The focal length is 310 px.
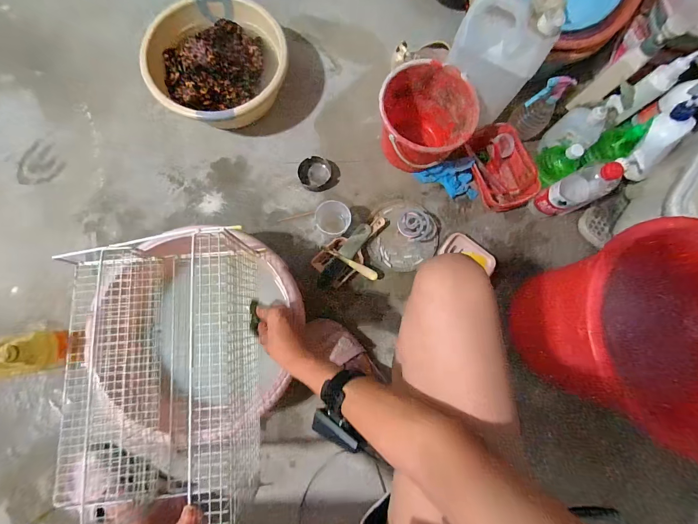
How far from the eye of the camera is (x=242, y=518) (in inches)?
24.10

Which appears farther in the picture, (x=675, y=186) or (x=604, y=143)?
(x=604, y=143)

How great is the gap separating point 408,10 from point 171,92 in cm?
63.0

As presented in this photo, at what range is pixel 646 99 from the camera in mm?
716

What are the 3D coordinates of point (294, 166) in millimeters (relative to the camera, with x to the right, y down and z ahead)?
(-132, -232, 743)

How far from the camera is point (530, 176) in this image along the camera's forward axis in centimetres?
74.7

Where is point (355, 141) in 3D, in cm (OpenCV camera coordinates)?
(1.7, -30.0, 76.7)

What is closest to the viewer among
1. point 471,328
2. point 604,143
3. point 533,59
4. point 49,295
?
point 471,328

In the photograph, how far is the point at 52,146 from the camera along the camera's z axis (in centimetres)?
73.3

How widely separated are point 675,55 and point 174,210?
3.761 ft

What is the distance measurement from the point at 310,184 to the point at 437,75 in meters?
0.361

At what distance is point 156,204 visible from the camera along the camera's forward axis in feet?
2.336

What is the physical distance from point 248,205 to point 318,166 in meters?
0.192

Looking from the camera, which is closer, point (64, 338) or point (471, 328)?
point (471, 328)

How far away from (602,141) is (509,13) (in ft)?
1.421

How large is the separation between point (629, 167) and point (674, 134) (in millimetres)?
86

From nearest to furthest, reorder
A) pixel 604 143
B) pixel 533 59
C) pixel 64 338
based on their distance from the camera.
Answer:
pixel 64 338
pixel 533 59
pixel 604 143

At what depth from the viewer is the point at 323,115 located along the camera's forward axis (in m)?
0.779

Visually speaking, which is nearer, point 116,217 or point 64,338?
point 64,338

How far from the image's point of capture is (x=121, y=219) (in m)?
0.701

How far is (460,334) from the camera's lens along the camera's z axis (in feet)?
1.038

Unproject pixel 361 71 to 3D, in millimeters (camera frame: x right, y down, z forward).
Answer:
(31, -492, 795)

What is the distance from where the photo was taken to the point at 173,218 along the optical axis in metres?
0.714
